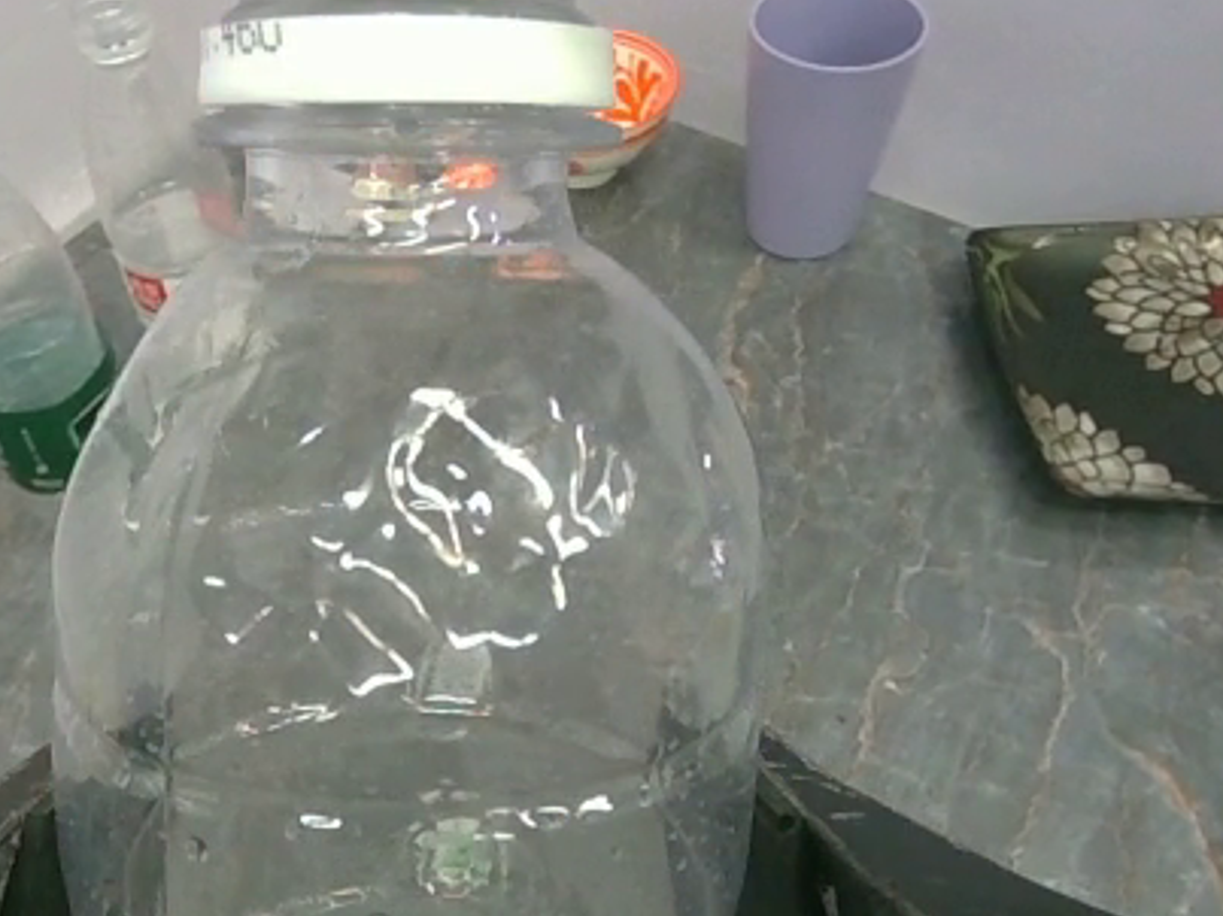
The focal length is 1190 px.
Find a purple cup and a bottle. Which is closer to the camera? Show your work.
Purple cup: at (833, 40), depth ≈ 62.2 cm
Bottle: at (4, 298), depth ≈ 47.7 cm
Depths: 47.7 < 62.2
Answer: bottle
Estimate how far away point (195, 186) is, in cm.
53.3
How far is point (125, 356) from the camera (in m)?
0.673
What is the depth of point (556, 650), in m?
0.076
